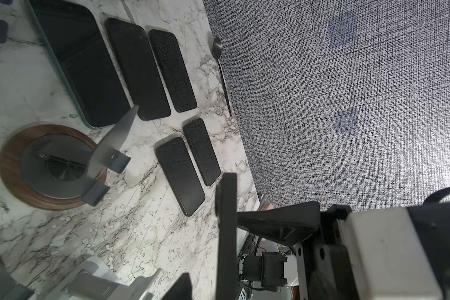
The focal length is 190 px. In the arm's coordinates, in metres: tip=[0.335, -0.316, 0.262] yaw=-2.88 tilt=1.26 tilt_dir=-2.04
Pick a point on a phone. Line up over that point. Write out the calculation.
Phone: pixel (65, 23)
Spot straight below the gripper: (21, 264)
Offset right in the image ≈ -0.032 m, ignoring height (the point only appears right of the landing spot because of the viewpoint)
Offset up in the image ≈ 0.261 m
Image right, in the arm's axes = (cos(yaw), sin(yaw)) = (cos(-2.88), sin(-2.88)) = (-0.966, -0.259)
Image up, in the arm's axes = (-sin(yaw), cos(yaw)) = (0.259, -0.966)
Move = offset right × image right + offset up × image up = -0.032 × (-0.966, -0.259) + 0.261 × (0.259, -0.966) = (0.099, -0.244) m
New position = tip + move = (0.335, -0.316) + (0.099, -0.244) = (0.434, -0.560) m
Length of the move = √(0.099² + (-0.244)²) = 0.263 m
Lined up already (within 0.02 m)? 0.263 ≥ 0.02, so no
